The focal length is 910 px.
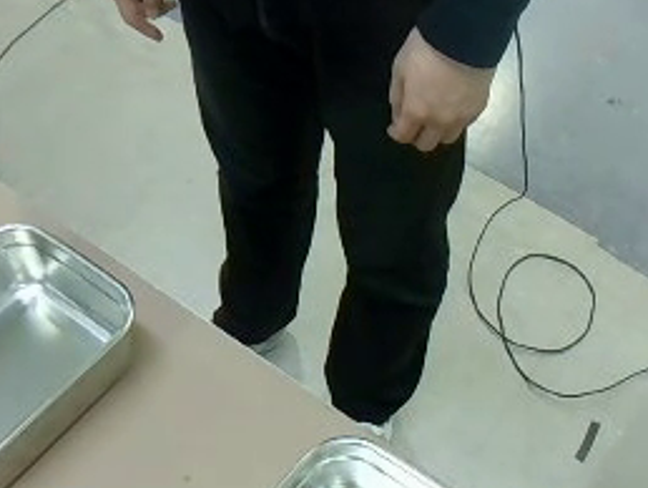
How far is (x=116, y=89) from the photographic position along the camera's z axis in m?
2.136

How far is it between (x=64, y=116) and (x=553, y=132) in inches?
44.99

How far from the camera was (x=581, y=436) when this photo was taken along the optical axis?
61.29 inches

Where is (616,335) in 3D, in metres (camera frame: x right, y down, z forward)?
(0.573, 0.163, 1.706)

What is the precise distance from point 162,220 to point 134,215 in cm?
6.1

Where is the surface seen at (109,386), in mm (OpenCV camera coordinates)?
(-134, 87, 549)

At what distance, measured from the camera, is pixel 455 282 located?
1767mm

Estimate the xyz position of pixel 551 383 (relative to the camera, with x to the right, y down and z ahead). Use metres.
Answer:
(0.421, 0.246, 1.625)

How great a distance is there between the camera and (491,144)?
6.700 feet

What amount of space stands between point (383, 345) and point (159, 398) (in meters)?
0.798

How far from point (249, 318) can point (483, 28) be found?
2.853 ft

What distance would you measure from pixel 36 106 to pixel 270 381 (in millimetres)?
1710

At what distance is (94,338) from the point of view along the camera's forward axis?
577mm

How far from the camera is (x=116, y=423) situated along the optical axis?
1.786 ft

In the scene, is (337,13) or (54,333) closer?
(54,333)

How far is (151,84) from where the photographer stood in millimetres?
2154

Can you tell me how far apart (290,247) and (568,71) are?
116.6 centimetres

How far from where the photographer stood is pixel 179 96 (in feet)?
6.966

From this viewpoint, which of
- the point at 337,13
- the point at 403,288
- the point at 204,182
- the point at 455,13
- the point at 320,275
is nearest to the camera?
the point at 455,13

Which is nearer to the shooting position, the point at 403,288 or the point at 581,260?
the point at 403,288

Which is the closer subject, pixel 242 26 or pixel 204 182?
pixel 242 26

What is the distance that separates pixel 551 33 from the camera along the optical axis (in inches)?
92.57

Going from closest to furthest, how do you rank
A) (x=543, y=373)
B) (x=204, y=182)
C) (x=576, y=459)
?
(x=576, y=459)
(x=543, y=373)
(x=204, y=182)
